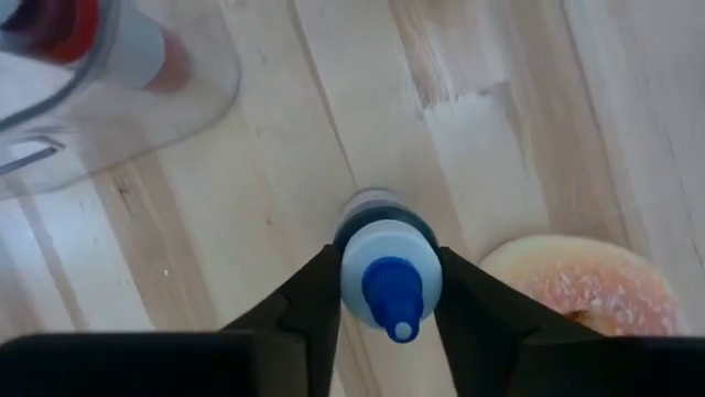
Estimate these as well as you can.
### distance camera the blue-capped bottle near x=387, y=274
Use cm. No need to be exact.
I'd estimate 8 centimetres.

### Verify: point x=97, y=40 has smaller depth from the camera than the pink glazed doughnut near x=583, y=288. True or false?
True.

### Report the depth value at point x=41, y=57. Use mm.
Roughly 113 millimetres.

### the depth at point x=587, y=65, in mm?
Somewhere near 173 millimetres.

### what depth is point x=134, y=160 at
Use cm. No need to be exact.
It's 19 centimetres away.

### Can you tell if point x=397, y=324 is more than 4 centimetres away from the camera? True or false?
True.

